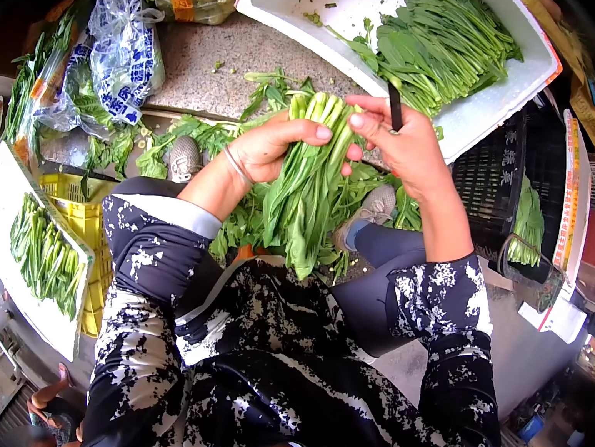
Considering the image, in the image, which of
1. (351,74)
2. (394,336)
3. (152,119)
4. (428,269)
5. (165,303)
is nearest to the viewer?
(165,303)

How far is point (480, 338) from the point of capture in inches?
7.92

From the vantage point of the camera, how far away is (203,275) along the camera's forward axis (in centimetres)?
33.4

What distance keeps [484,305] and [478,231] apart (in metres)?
0.34

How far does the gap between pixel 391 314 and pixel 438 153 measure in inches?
10.04

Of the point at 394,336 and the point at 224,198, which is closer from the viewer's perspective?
the point at 224,198

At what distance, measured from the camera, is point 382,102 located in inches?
8.48

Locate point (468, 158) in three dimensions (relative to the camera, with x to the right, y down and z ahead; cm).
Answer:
(50.5, -19.6, 54.5)

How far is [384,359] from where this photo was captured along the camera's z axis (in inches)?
39.22

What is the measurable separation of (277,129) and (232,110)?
1.279 ft

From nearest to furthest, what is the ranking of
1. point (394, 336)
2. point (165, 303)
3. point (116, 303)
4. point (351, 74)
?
point (116, 303) → point (165, 303) → point (394, 336) → point (351, 74)

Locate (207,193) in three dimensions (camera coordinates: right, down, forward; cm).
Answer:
(-9.5, -3.2, 23.6)

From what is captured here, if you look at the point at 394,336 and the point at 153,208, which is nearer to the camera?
the point at 153,208

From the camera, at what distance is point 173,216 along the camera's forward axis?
22.5 cm

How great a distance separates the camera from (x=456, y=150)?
1.307 feet

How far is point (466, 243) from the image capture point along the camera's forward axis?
0.21 meters

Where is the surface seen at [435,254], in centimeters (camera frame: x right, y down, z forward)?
(15.8, 3.3, 23.7)

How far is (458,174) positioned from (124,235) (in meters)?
0.80

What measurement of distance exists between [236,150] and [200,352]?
31.8 centimetres

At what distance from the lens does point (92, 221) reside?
15.07 inches

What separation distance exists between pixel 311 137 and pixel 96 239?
0.54 meters

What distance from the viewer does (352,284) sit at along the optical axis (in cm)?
42.5

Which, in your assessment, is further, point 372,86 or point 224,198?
point 372,86
